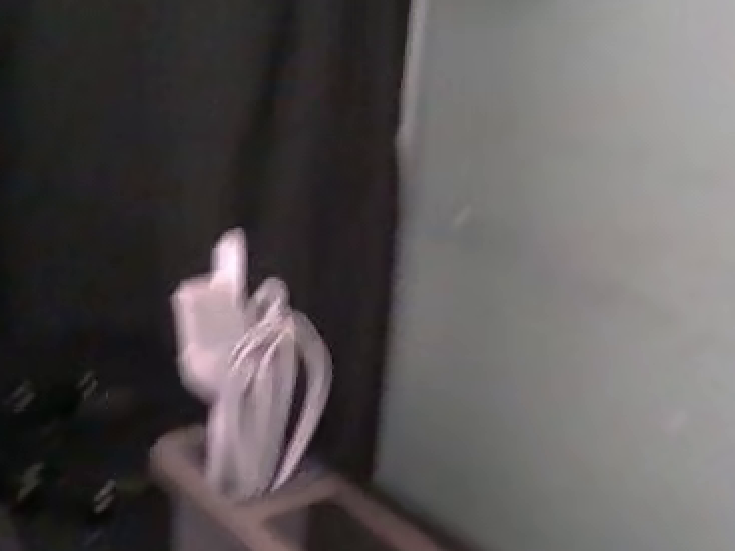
Checking the spot at pixel (433, 395) against the spot at pixel (545, 67), the farther from the camera turns out to be the spot at pixel (433, 395).
Of the two, the spot at pixel (431, 475) and the spot at pixel (105, 167), the one nearest the camera is the spot at pixel (105, 167).
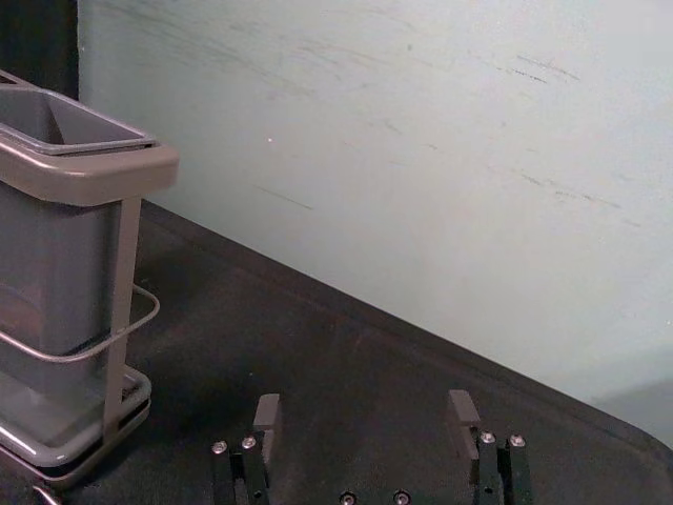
Checking the spot at pixel (190, 242) against the spot at pixel (420, 392), the farther from the camera turns out to be the spot at pixel (190, 242).
Of the two, the spot at pixel (373, 477) and the spot at pixel (207, 107), the one nearest the camera is the spot at pixel (373, 477).
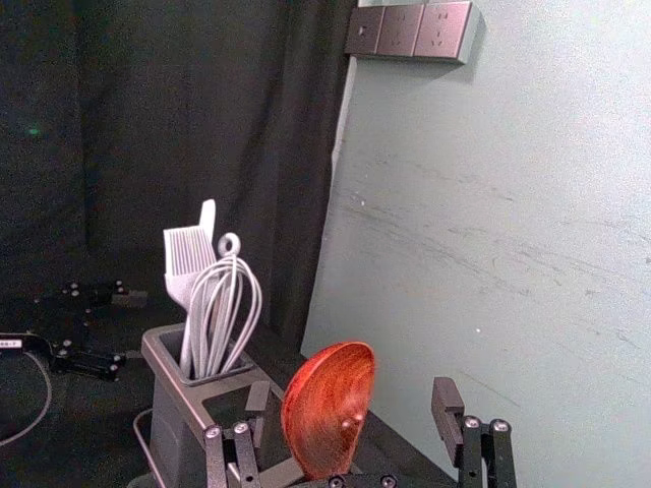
Checking the spot at pixel (523, 296) against the spot at pixel (387, 113), the farther from the camera turns out to be the spot at pixel (387, 113).
Of the two, the spot at pixel (504, 150) and the spot at pixel (402, 165), the one nearest the camera is the spot at pixel (504, 150).
